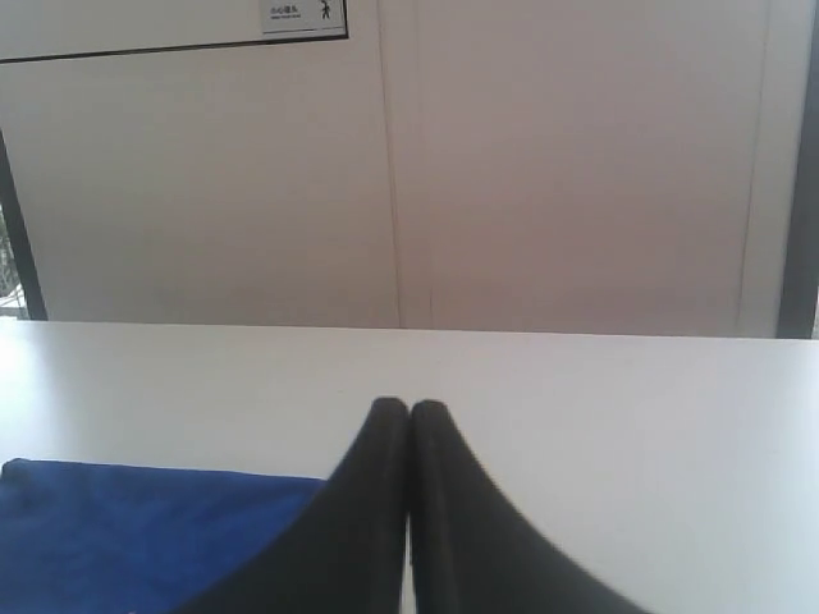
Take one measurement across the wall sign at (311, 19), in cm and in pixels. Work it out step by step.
Real size ≈ 10.7 cm
Edges: (261, 19), (346, 19)
Size in the image = 346 - 261 = 85 px
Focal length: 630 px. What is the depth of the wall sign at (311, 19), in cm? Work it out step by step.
Depth = focal length × real size / size in the image = 630 × 10.7 / 85 = 79.3 cm
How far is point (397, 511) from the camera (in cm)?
8.3
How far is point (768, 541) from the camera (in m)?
0.408
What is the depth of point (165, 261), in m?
0.912
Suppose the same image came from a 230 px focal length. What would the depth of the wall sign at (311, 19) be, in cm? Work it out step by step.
Depth = focal length × real size / size in the image = 230 × 10.7 / 85 = 29.0 cm
